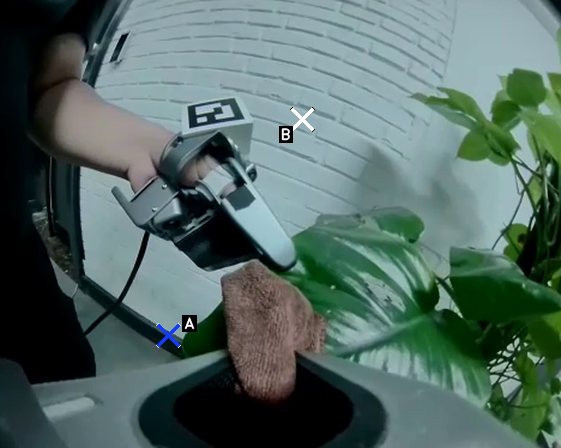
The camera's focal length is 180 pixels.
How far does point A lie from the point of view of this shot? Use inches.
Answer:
28.7 inches
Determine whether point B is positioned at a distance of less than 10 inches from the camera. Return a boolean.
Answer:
False
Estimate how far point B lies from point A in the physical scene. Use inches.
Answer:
43.8 inches
